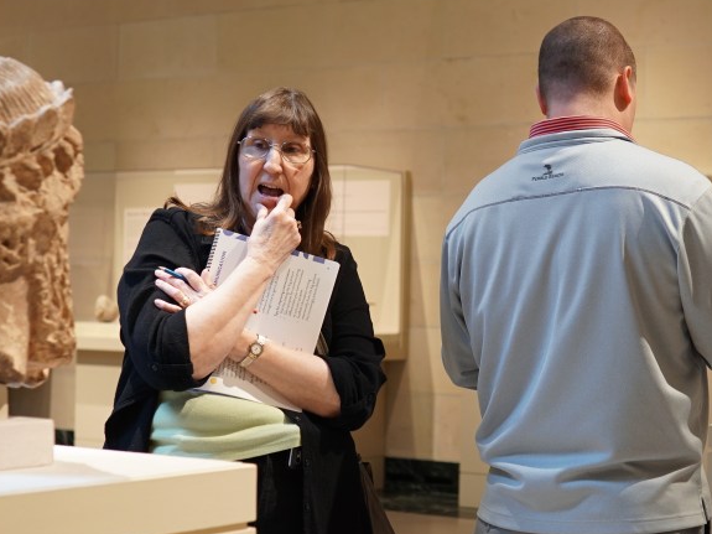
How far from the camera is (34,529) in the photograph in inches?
71.7

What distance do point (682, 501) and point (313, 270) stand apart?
82 centimetres

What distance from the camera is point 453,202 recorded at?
8.95 m

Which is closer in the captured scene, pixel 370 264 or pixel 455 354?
pixel 455 354

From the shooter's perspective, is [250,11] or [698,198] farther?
[250,11]

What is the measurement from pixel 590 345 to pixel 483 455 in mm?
345

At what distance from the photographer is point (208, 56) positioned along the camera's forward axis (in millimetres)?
10153

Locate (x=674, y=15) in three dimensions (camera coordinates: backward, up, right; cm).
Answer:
(-819, 147, 186)

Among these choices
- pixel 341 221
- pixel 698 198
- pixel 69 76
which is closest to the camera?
pixel 698 198

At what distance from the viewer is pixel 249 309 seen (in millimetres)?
2552

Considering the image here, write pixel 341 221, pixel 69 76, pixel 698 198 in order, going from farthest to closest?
pixel 69 76 > pixel 341 221 > pixel 698 198

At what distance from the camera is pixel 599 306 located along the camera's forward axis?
2613mm

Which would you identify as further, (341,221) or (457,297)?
(341,221)

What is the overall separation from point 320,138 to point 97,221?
7699 mm

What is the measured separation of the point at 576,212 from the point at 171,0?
810cm

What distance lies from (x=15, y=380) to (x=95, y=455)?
238 millimetres

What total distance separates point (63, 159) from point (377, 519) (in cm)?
106

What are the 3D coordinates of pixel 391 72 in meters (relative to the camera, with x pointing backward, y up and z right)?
(-9.28, 1.27, 0.24)

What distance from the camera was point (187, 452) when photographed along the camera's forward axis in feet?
8.49

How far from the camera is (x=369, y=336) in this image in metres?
2.87

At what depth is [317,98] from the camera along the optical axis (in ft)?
31.6

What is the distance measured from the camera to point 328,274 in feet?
8.99

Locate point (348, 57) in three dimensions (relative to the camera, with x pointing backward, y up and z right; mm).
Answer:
(-9481, 1399, -48)
